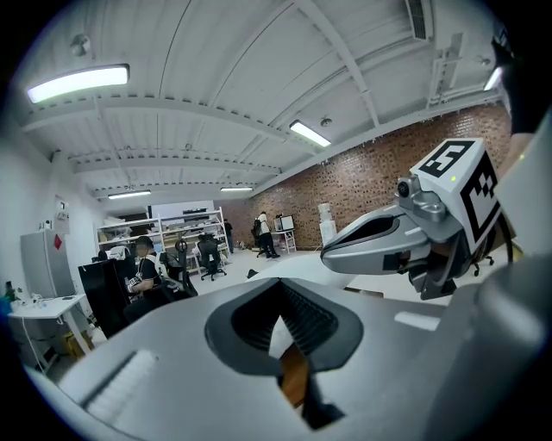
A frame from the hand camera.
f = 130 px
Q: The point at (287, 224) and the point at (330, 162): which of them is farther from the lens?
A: the point at (287, 224)
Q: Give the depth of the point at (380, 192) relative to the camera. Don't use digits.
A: two hundred forty-three centimetres
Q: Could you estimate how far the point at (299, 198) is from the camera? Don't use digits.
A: four hundred eleven centimetres
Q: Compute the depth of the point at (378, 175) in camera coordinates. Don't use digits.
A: two hundred forty-four centimetres
